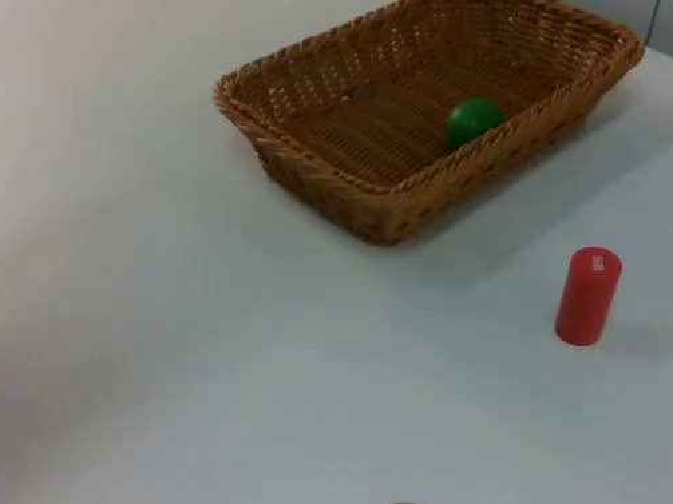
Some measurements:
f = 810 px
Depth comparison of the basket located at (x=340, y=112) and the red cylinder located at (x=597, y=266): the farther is the basket.
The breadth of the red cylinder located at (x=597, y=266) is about 1.1 inches.
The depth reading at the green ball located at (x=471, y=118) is 23.2 inches.
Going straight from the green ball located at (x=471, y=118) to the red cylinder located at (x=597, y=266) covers 6.8 inches.
